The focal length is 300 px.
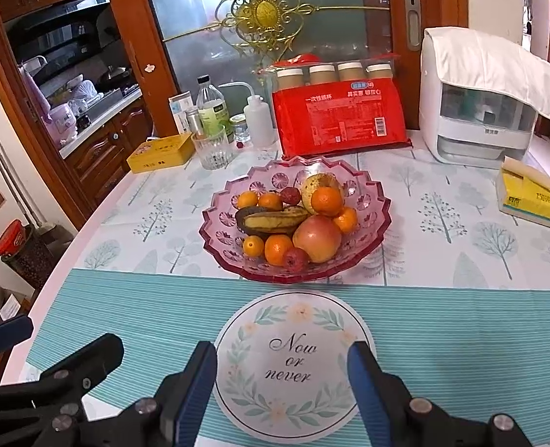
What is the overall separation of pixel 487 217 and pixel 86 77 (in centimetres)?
250.6

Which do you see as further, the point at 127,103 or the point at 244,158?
the point at 127,103

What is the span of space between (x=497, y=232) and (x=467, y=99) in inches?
10.51

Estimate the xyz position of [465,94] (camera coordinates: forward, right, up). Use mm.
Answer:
(458, 364, 269)

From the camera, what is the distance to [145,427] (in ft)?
0.20

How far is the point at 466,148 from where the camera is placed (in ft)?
1.76

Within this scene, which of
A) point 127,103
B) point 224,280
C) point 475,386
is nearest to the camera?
point 475,386

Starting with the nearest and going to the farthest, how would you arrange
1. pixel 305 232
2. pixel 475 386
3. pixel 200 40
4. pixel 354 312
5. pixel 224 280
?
pixel 475 386 < pixel 354 312 < pixel 305 232 < pixel 224 280 < pixel 200 40

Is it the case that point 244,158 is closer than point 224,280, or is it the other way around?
point 224,280

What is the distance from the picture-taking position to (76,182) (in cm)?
126.3

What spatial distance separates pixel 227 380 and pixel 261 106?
0.59 metres

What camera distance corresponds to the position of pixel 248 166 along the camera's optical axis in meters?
0.68

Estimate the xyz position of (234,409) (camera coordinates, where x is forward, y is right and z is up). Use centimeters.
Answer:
(29.3, -4.9, -21.2)

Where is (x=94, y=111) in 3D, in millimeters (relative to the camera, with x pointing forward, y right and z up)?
(1464, -1063, 711)

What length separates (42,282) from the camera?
3.991 feet

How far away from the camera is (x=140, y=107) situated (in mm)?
1794

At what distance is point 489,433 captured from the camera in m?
0.05

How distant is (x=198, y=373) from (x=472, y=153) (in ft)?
2.22

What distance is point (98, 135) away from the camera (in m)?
1.46

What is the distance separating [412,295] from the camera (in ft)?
1.20

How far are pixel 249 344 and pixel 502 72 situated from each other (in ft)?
2.12

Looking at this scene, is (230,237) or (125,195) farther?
(125,195)

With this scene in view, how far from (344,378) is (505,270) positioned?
30.9 centimetres
